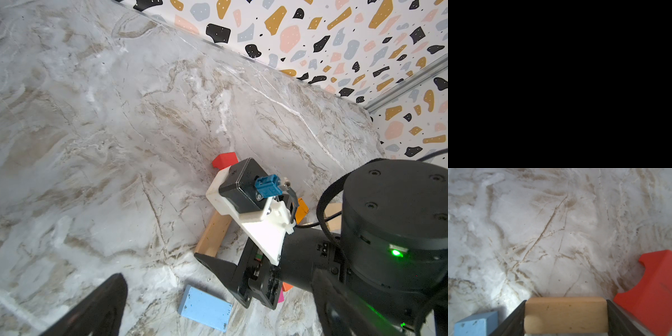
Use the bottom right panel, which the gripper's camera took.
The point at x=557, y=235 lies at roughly 11.1 cm from the camera.
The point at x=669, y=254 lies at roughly 7.3 cm from the camera.
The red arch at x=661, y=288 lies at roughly 6.9 cm from the camera.
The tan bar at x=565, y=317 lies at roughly 8.4 cm from the camera.
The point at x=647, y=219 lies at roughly 10.7 cm from the camera.
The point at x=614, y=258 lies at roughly 10.3 cm from the camera.
